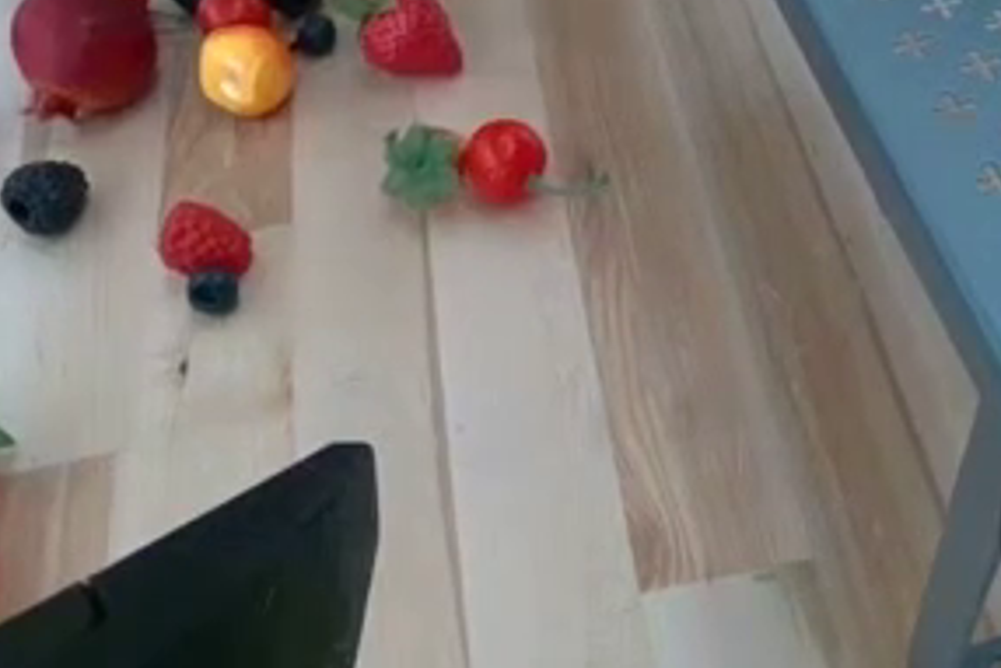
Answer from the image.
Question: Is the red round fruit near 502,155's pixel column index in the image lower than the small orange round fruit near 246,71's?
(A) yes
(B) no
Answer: (B) no

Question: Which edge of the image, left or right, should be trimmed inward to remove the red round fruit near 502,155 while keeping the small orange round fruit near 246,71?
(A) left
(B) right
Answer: (B) right

